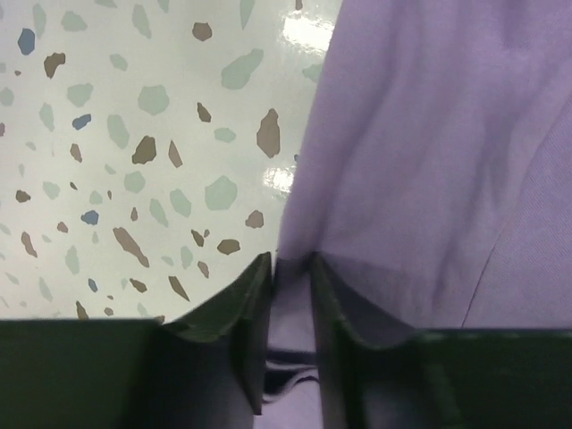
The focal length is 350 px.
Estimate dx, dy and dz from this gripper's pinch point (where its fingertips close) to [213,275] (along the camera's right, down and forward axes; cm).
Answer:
(-4.2, 1.3, 4.3)

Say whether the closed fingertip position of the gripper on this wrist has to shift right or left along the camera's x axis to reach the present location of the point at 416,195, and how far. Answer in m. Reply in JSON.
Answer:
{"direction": "right", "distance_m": 0.049}

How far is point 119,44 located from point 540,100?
0.608 ft

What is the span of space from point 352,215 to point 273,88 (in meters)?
0.064

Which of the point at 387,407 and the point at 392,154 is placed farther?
the point at 392,154

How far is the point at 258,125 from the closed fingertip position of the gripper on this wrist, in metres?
0.063

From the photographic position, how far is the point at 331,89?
0.430 ft

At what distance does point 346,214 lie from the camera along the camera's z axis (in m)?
0.145

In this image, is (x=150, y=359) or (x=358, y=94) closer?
(x=150, y=359)

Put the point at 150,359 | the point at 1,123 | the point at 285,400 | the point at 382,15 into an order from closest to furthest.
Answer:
the point at 150,359 → the point at 382,15 → the point at 285,400 → the point at 1,123

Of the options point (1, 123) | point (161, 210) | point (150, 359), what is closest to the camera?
point (150, 359)

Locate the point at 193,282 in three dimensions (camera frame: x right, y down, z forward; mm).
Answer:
(-57, 36, 200)

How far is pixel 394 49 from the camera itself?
0.405ft

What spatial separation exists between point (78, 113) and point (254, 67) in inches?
4.48

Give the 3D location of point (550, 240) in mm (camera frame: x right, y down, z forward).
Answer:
(93, 8, 126)

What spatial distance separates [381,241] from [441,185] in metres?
0.032

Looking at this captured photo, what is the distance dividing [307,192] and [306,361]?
7.8 centimetres

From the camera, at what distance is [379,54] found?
0.408 feet

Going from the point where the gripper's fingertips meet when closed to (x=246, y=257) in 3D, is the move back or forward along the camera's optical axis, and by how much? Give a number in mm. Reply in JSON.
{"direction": "forward", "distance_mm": 32}

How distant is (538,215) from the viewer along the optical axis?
0.126 metres

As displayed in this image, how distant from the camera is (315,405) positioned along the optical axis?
0.546 ft

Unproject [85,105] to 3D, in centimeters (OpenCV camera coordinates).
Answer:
(-11.5, -6.3, 19.3)

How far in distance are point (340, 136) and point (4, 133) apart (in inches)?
8.83

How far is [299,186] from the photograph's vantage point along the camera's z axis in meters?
0.143

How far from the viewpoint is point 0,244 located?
260mm

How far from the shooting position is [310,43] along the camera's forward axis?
141mm
